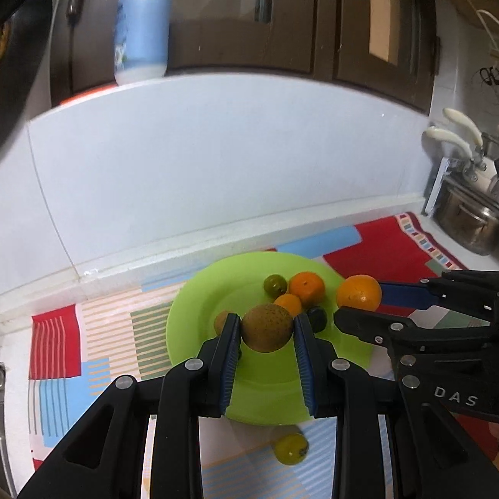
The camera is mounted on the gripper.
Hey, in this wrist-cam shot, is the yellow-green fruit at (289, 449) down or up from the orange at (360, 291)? Down.
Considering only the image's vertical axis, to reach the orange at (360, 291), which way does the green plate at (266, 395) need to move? Up.
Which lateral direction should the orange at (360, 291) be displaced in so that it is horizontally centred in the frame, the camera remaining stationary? Left.
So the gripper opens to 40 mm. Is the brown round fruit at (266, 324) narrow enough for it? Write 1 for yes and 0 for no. 1
